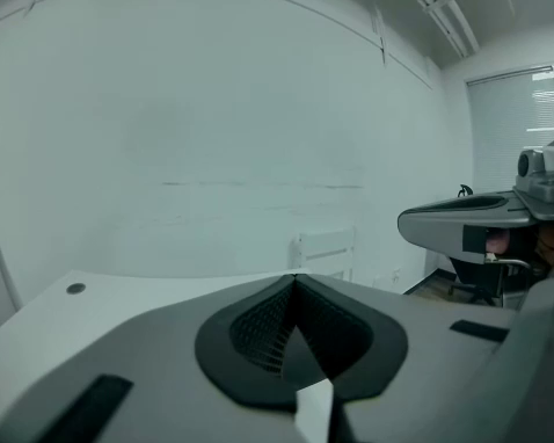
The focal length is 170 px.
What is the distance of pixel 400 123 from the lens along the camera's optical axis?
101.0 cm

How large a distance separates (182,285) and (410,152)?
66.11 inches

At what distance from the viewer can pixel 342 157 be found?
2.840ft

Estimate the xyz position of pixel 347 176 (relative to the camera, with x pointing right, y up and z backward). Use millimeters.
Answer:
(391, 243, -903)

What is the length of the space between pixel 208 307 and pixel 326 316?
0.192 ft

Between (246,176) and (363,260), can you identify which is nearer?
(246,176)

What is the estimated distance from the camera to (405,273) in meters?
1.395

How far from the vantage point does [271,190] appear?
2.503 feet

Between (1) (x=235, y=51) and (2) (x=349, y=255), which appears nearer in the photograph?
(1) (x=235, y=51)

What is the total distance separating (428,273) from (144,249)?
8.558 ft

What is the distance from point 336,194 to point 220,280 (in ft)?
2.269

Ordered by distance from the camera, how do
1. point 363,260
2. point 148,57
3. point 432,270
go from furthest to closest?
point 432,270 → point 363,260 → point 148,57

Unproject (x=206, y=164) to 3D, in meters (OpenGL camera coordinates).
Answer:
(-0.279, 0.219, -0.640)

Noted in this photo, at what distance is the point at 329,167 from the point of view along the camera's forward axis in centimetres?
84.9

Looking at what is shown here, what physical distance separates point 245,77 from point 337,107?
0.520m

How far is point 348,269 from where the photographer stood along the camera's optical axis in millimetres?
980

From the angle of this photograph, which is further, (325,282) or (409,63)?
(409,63)

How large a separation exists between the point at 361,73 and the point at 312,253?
3.771 feet

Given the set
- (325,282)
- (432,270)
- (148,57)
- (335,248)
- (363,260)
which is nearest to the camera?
(325,282)

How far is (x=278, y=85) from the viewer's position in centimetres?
65.7

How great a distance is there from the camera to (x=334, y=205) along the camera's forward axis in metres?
0.907

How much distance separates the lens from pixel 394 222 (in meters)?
1.161

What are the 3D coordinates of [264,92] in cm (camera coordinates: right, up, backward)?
(-6.3, 56.8, -64.5)
